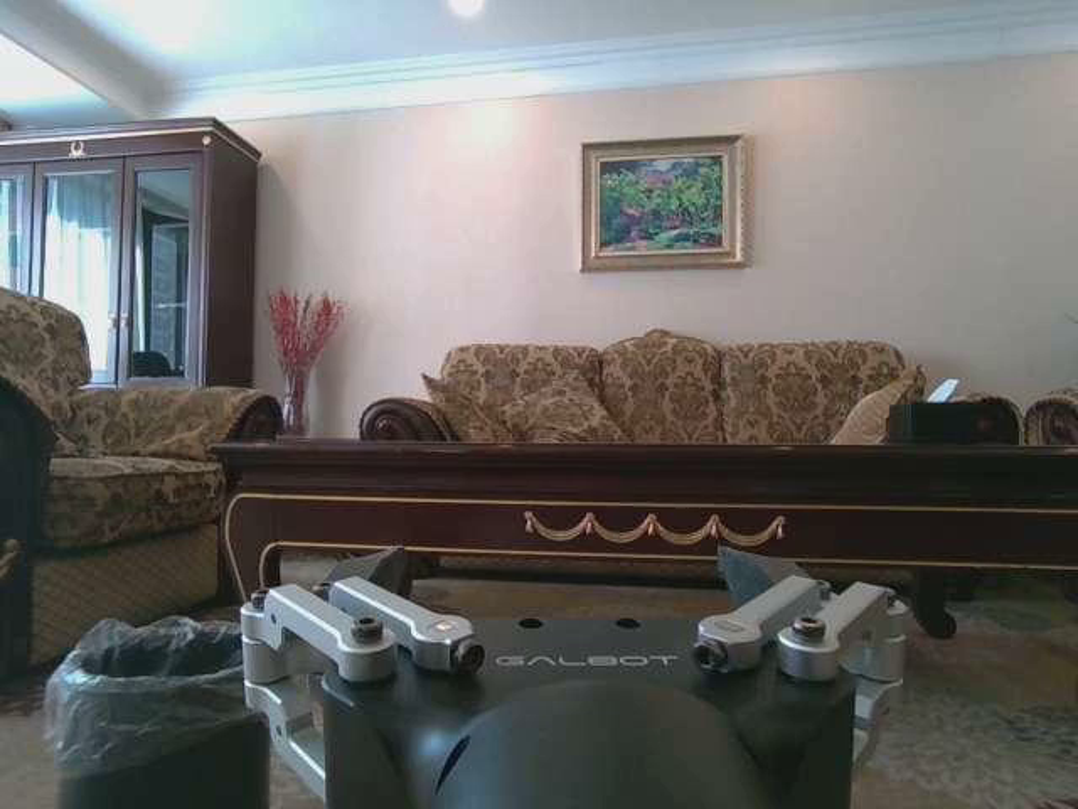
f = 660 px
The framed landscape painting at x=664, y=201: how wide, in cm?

~76.7 centimeters

